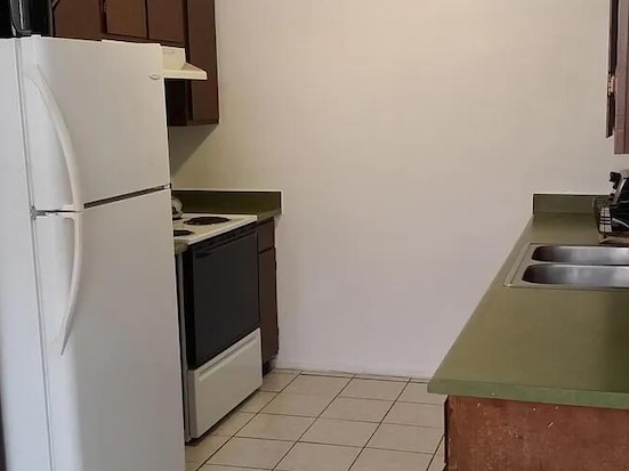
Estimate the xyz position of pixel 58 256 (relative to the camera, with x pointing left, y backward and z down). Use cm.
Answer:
(75, -253, 6)

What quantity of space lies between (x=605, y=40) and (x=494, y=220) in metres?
0.97

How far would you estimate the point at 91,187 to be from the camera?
262 centimetres

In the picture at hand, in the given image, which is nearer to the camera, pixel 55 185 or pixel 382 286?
pixel 55 185

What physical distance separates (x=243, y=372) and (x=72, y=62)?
199 cm

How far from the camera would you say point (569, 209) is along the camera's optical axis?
4.05 metres

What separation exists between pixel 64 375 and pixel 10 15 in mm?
1099

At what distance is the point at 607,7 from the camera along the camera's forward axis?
12.6ft

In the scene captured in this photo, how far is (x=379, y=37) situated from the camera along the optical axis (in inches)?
166

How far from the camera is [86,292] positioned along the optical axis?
2.62m

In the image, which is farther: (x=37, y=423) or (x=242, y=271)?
(x=242, y=271)

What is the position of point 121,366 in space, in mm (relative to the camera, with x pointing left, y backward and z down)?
(626, -2813, 426)

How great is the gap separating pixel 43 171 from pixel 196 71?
1.42m

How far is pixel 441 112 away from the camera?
4.18 metres

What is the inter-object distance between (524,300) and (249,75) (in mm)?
2489

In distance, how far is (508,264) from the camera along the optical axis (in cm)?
292

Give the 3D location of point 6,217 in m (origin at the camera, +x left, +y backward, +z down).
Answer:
(0.91, -2.57, -0.05)

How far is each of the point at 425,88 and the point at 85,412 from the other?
2347 millimetres

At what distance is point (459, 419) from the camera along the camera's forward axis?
5.80 feet

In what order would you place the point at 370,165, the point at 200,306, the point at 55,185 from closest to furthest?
the point at 55,185, the point at 200,306, the point at 370,165

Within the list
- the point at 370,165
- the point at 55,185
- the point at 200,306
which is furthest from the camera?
the point at 370,165

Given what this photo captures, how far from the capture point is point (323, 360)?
15.1 ft

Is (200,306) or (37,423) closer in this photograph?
(37,423)
